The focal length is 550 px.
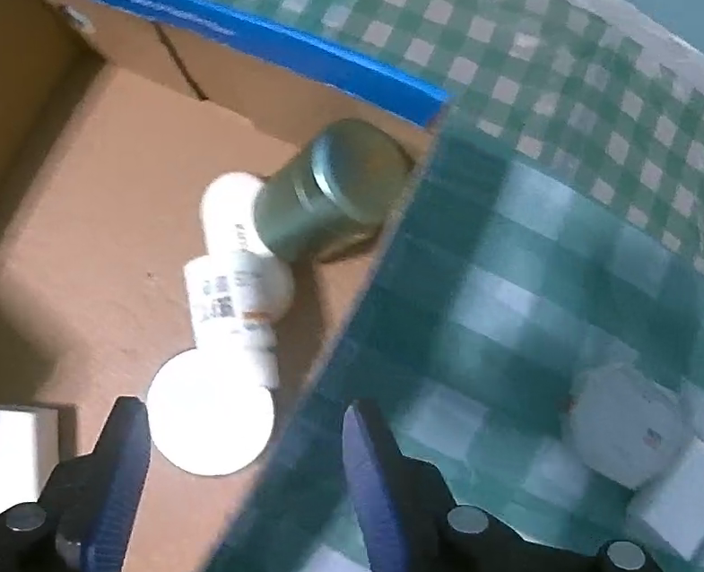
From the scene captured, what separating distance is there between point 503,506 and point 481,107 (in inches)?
20.49

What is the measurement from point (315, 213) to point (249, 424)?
9.8cm

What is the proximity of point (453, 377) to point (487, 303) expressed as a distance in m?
0.04

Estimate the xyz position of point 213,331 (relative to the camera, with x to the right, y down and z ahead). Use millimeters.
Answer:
(-57, 19, 222)

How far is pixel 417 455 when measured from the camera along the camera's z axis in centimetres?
26.4

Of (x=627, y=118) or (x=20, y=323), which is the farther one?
(x=627, y=118)

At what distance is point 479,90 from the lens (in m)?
0.66

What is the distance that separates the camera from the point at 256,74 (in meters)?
0.21

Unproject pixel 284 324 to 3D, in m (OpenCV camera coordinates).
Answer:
(-0.033, 0.019, 0.270)

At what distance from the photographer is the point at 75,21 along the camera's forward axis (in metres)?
0.25

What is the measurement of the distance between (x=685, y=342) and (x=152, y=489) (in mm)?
300

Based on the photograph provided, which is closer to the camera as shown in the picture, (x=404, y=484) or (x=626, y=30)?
(x=404, y=484)

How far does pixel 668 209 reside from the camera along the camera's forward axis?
2.071ft

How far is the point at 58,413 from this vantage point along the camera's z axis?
26.2cm

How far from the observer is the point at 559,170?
615 millimetres

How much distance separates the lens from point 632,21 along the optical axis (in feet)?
2.03

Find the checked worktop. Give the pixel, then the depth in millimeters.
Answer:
(518, 269), 276 millimeters

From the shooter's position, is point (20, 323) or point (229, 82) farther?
point (20, 323)
